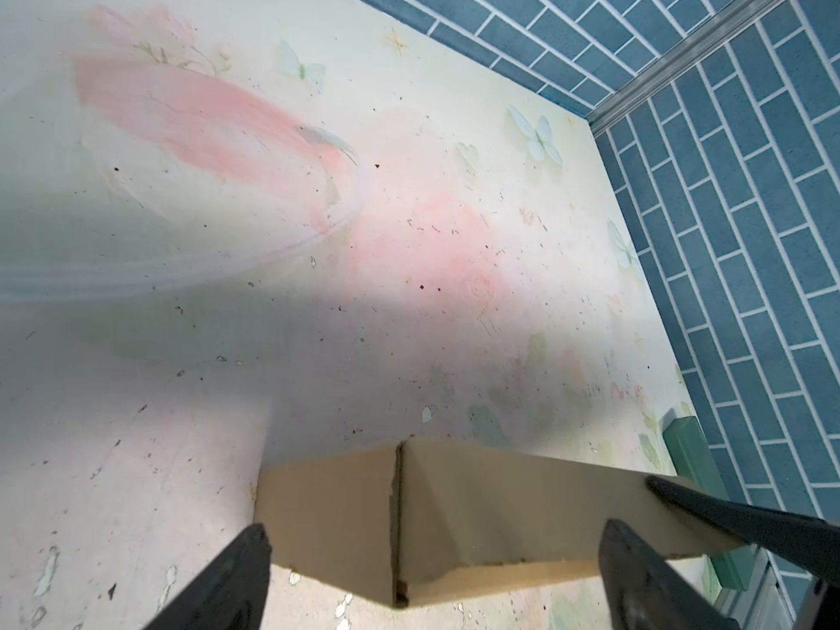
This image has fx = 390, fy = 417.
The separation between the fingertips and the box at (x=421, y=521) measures seventeen millimetres.
